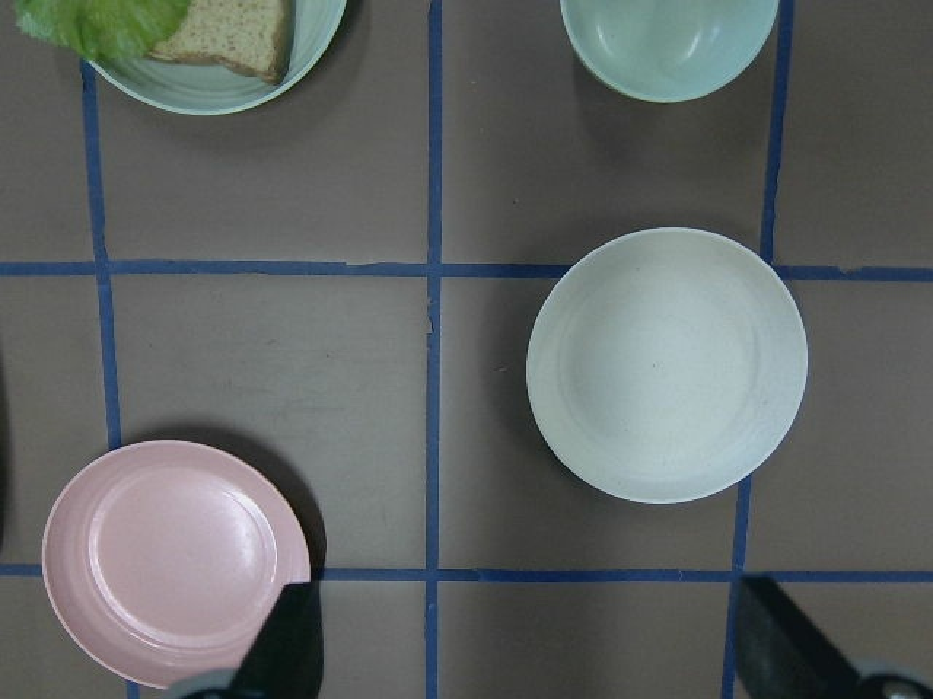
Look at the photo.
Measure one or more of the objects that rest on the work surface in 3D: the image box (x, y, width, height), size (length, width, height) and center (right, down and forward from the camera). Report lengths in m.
white plate: [526, 227, 282, 275], [0.197, 0.194, 0.024], [0.144, 0.013, 0.495] m

